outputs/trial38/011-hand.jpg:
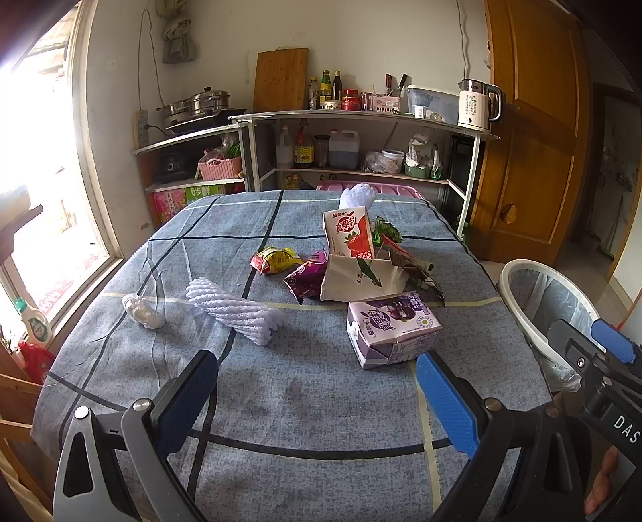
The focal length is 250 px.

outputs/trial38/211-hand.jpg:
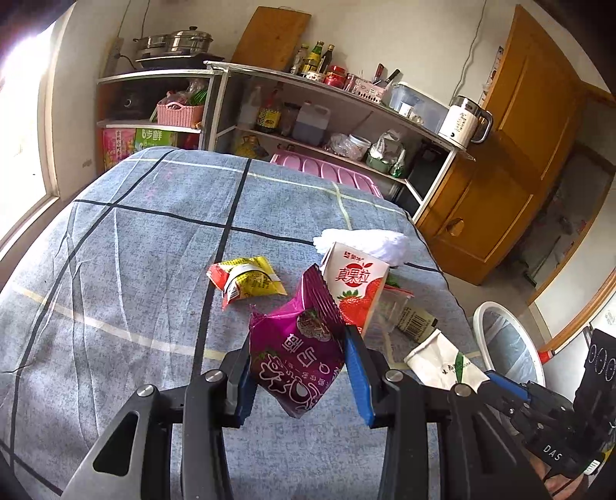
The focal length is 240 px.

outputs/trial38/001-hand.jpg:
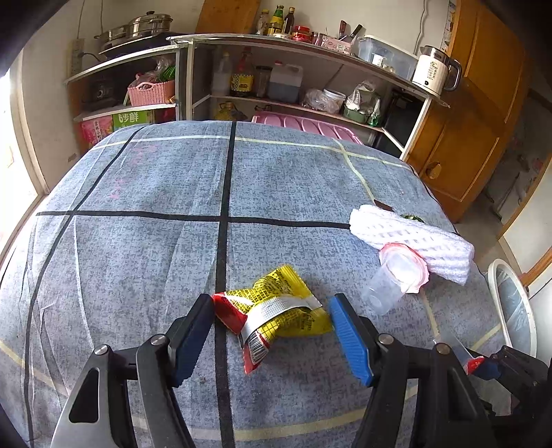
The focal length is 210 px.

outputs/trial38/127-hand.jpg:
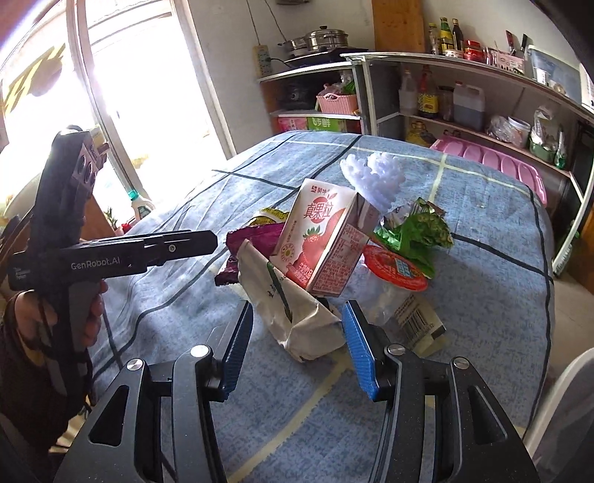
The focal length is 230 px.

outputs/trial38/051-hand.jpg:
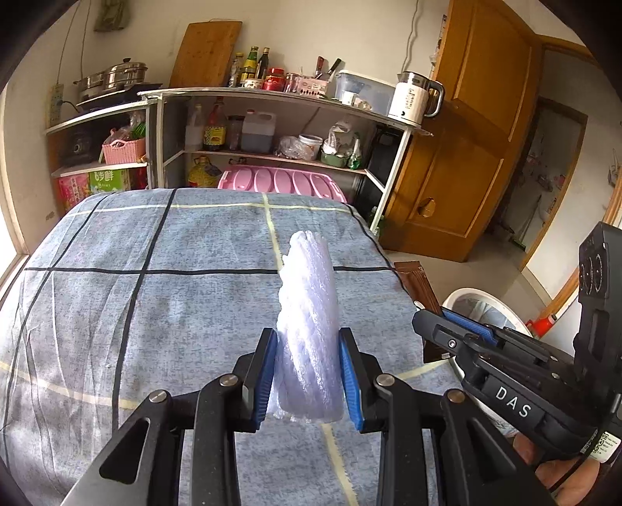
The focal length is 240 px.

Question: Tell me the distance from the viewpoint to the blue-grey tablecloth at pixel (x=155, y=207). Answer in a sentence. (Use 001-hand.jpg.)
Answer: Its depth is about 6.5 in.

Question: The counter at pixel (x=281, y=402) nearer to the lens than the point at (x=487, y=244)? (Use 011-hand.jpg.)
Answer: Yes.

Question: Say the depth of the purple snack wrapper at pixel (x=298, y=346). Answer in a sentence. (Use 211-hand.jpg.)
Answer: It's about 3.8 in away.

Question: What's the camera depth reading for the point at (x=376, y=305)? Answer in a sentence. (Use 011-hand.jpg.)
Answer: I'd say 8.4 in.

